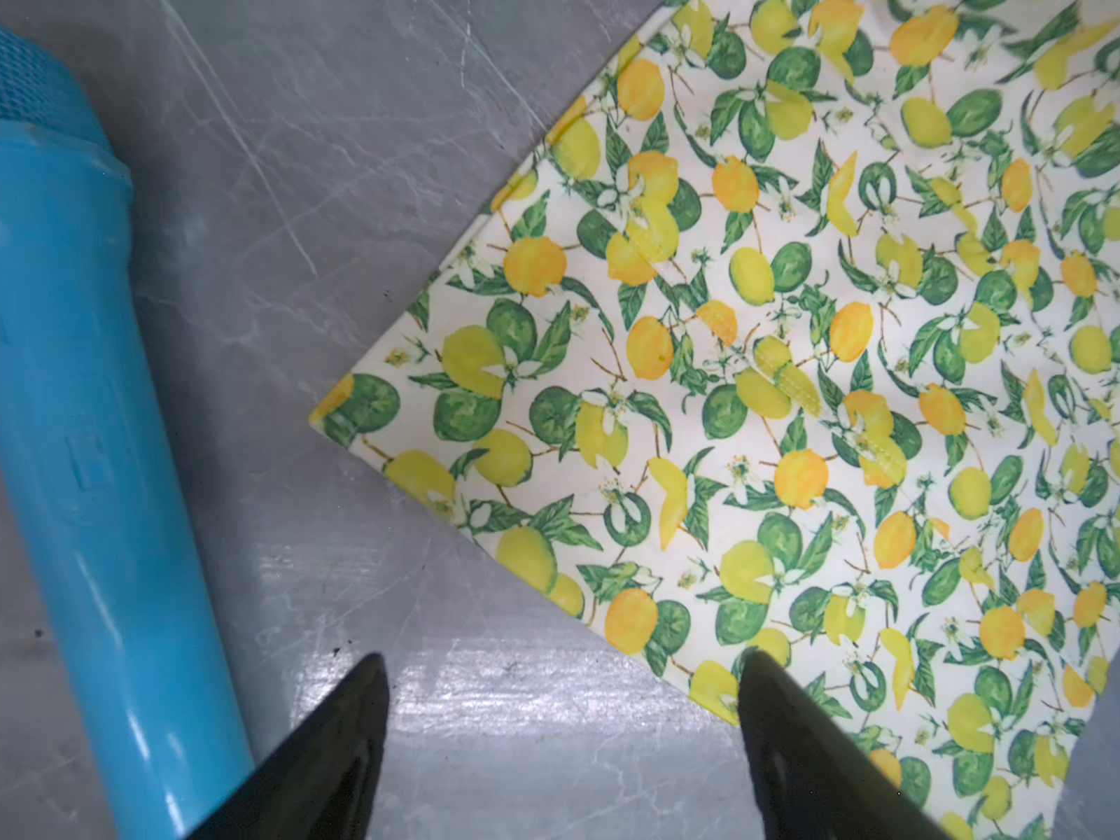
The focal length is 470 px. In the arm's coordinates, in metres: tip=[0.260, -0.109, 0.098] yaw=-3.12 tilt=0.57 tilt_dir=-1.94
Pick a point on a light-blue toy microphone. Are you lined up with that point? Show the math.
Light-blue toy microphone: pixel (22, 185)
Where the gripper would land: (521, 580)
Gap right in the image ≈ -0.126 m
Gap up in the image ≈ 0.104 m
Image right, in the arm's axes = (cos(yaw), sin(yaw)) = (cos(-3.12), sin(-3.12)) = (-1.000, -0.022)
Image up, in the arm's axes = (-sin(yaw), cos(yaw)) = (0.022, -1.000)
Move = gap right × image right + gap up × image up = -0.126 × (-1.000, -0.022) + 0.104 × (0.022, -1.000) = (0.128, -0.101) m
New position = tip + move = (0.260, -0.109) + (0.128, -0.101) = (0.388, -0.210) m
Distance to move = √(0.128² + (-0.101)²) = 0.163 m
Lined up (within 0.02 m)? 0.163 ≥ 0.02, so no
